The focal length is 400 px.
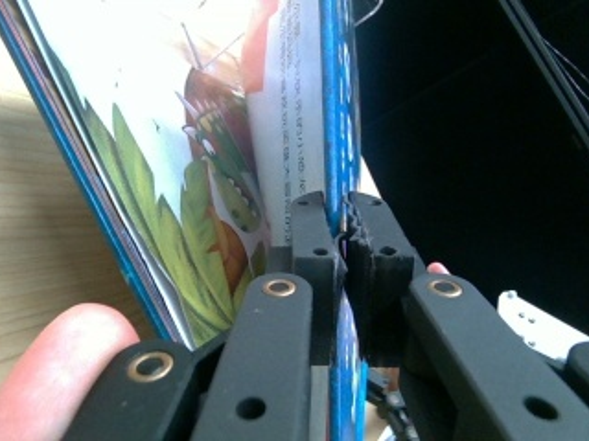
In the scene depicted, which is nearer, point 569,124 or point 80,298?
point 80,298

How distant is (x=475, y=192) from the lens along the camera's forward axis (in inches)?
49.05

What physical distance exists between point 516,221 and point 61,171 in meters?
1.269

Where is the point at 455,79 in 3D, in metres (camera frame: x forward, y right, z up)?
(1.266, 0.513, 0.449)

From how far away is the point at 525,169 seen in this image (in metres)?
1.178

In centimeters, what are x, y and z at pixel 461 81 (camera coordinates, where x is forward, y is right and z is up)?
(126.0, 52.8, 44.1)

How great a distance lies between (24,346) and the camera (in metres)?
0.137

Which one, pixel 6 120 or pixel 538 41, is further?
pixel 538 41

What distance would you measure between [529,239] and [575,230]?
4.59 inches

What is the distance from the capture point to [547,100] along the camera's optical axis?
3.770ft

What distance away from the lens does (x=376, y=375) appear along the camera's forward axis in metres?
0.277

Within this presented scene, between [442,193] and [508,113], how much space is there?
1.005 feet

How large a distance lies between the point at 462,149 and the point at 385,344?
1306mm

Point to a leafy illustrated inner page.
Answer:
(183, 184)

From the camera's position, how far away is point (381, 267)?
0.269ft

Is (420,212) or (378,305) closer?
(378,305)

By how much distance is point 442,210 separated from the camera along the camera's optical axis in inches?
50.64

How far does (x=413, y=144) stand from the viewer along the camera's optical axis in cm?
132.7
